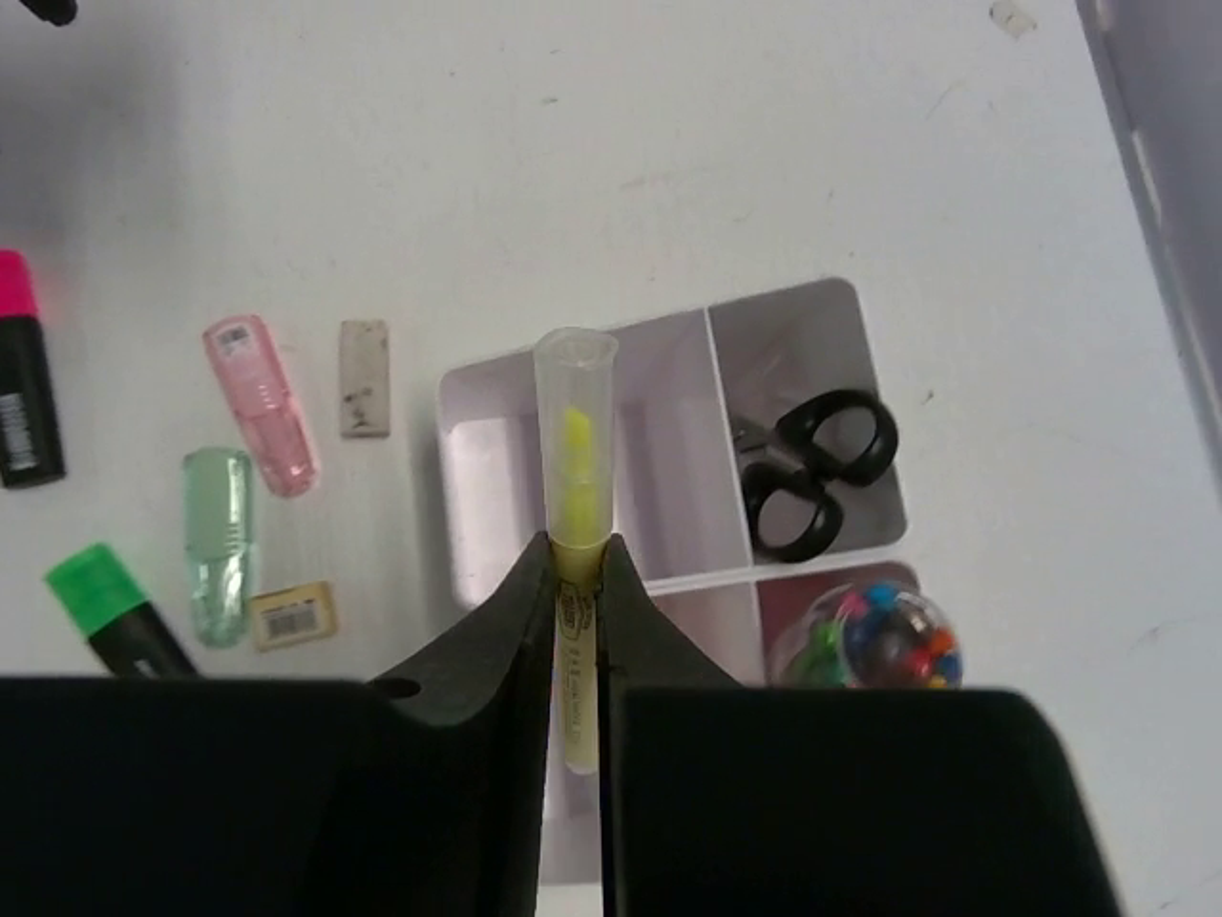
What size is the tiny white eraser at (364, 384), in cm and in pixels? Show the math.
Actual size: about 5.5 cm
Opposite edges: (364, 321), (364, 436)
Size in pixels = 436 - 321 = 115 px
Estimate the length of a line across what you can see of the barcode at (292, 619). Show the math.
Actual size: about 2.2 cm
Opposite edges: (264, 627), (316, 614)
Size in pixels = sqrt((316 - 264)^2 + (627 - 614)^2) = 54 px
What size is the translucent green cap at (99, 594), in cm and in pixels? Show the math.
Actual size: about 3.1 cm
Opposite edges: (72, 556), (115, 617)
Size in pixels = sqrt((115 - 72)^2 + (617 - 556)^2) = 75 px
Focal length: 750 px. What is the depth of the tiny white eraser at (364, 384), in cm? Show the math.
Depth = focal length * actual size / size in pixels = 750 * 5.5 / 115 = 35.9 cm
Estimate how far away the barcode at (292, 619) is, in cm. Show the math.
Depth = focal length * actual size / size in pixels = 750 * 2.2 / 54 = 30.6 cm
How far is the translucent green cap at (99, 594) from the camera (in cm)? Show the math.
Depth = focal length * actual size / size in pixels = 750 * 3.1 / 75 = 31.0 cm
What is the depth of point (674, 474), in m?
0.329
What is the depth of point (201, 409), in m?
0.339
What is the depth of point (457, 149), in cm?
38.6
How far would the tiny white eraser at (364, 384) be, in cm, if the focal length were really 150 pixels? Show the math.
Depth = focal length * actual size / size in pixels = 150 * 5.5 / 115 = 7.2 cm
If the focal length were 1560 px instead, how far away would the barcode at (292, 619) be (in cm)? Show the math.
Depth = focal length * actual size / size in pixels = 1560 * 2.2 / 54 = 63.6 cm
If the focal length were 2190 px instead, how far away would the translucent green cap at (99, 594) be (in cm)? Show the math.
Depth = focal length * actual size / size in pixels = 2190 * 3.1 / 75 = 90.5 cm
